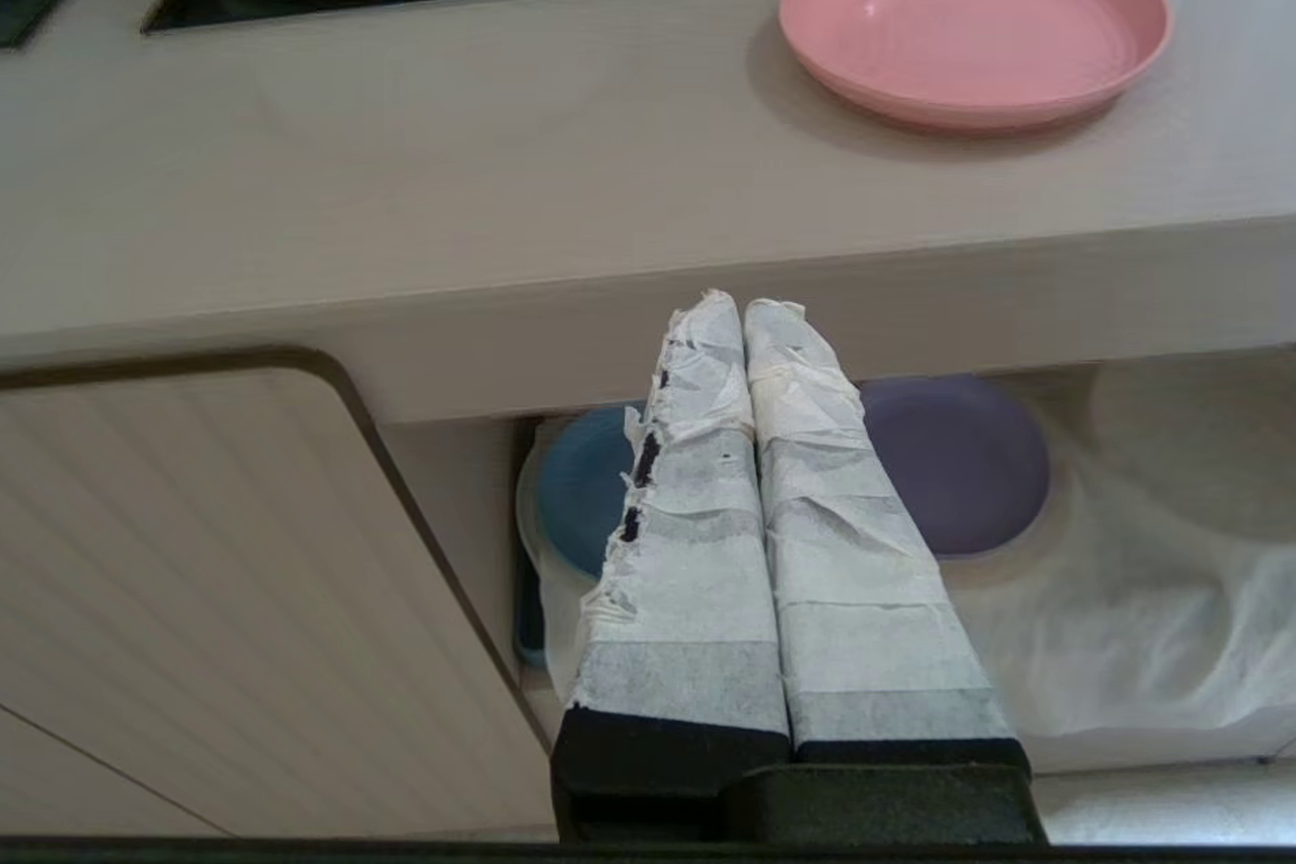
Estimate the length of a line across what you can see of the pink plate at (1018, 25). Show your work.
Real size ≈ 19.7 cm
Edges: (782, 25), (1171, 25)
Apparent size = 1171 - 782 = 389 px
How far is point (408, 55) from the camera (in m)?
0.537
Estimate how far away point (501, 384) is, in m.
0.452
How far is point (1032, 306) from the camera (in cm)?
42.1
